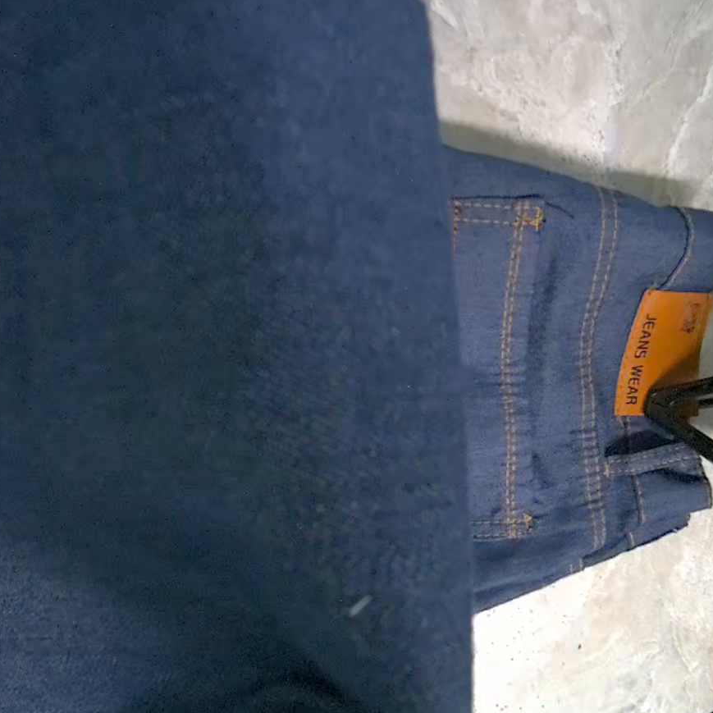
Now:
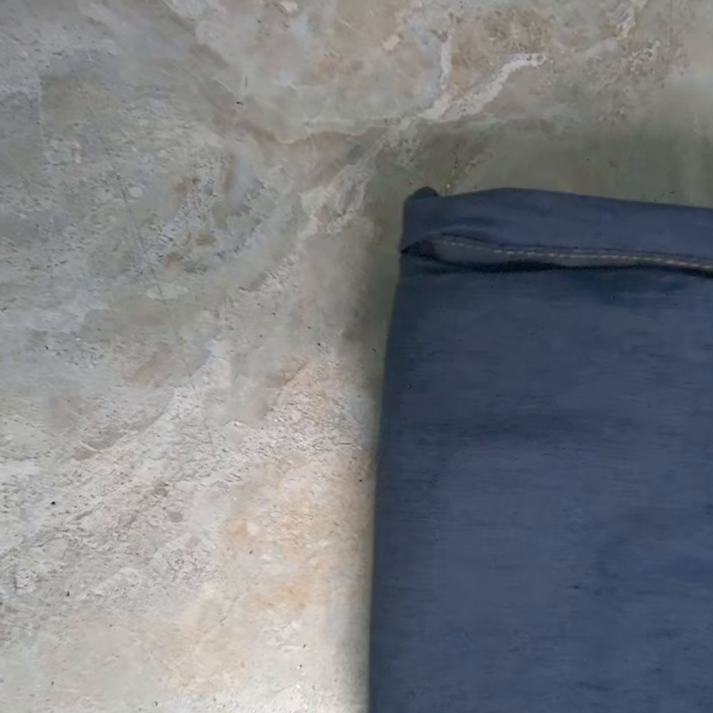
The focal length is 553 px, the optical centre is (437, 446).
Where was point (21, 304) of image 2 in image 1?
out of view
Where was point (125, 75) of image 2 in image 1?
out of view
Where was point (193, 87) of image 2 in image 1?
out of view
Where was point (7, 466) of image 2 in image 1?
out of view
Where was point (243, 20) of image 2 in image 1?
out of view
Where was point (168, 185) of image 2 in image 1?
out of view
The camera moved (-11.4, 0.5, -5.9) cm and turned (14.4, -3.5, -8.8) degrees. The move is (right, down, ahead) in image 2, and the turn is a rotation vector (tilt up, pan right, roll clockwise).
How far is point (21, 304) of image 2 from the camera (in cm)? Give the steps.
Match in image 1: out of view, so can't triangulate
Depth ≈ 23.9 cm
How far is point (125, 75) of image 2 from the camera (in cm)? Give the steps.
Match in image 1: out of view, so can't triangulate
Depth ≈ 25.7 cm
